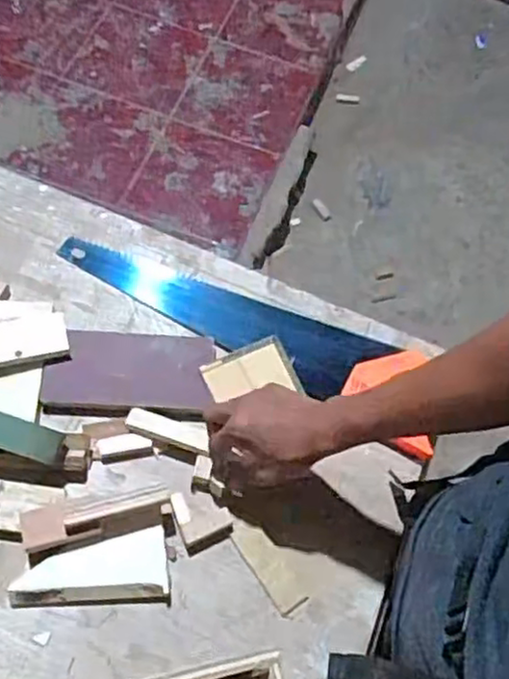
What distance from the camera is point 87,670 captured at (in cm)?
65.2

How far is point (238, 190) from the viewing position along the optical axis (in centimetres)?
165.0

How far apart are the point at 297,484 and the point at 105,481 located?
0.209 metres

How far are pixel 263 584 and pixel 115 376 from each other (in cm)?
27.6

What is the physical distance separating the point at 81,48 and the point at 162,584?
1.583 meters

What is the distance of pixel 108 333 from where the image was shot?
806mm

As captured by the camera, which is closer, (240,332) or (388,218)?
(240,332)

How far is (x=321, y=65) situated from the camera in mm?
1903

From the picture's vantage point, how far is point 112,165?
1.640m

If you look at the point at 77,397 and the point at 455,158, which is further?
the point at 455,158

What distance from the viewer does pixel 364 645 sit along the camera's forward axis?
692mm

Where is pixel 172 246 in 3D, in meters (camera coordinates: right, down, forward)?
(-0.105, -0.119, 0.880)

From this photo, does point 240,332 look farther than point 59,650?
Yes

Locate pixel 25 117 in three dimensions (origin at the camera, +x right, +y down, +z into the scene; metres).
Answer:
(-0.568, -0.549, 1.699)

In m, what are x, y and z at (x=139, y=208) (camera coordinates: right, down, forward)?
(-0.268, -0.305, 1.607)

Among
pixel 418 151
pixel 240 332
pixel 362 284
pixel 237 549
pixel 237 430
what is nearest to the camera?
pixel 237 430

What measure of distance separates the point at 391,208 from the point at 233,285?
1.079 metres

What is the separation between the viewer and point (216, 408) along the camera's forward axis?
2.290 ft

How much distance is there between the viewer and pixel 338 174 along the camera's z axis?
71.54 inches

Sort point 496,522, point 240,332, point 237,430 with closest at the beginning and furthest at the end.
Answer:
point 496,522 → point 237,430 → point 240,332

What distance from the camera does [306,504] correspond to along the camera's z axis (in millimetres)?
753

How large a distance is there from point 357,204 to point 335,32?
19.93 inches

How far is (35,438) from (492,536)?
0.461 metres
